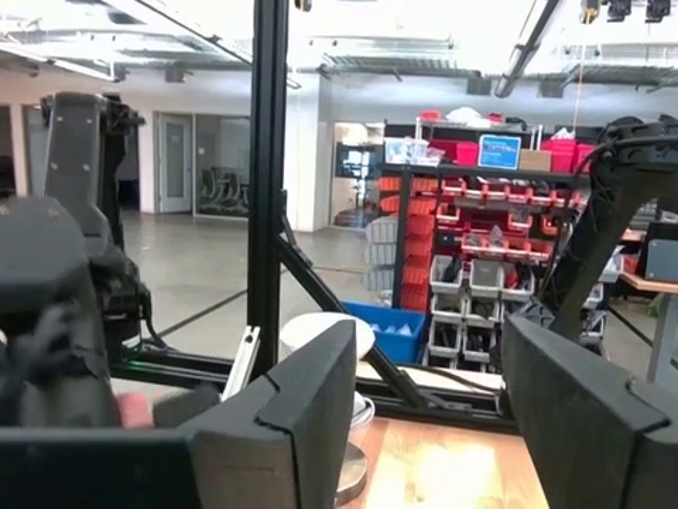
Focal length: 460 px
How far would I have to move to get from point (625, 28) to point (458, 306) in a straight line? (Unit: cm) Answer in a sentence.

From point (625, 28) to point (458, 306) it is 324cm.

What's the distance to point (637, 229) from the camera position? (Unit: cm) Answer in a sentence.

The depth of point (637, 229) is 203cm.

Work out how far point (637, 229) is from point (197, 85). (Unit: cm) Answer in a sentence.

Point (197, 85) lies at a distance from point (637, 229) of about 497cm.

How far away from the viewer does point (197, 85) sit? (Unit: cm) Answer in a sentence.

The z-distance from the camera to point (197, 85) is 549cm.

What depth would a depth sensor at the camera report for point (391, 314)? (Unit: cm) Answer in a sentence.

Measured from the camera, point (391, 314) is 244cm away.

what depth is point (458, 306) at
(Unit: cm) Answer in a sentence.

The image puts point (458, 306) at a depth of 217cm.

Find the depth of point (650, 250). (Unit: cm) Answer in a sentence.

Measured from the camera, point (650, 250) is 188cm away.

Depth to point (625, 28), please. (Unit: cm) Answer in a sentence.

Looking through the camera, point (625, 28) is about 366cm away.

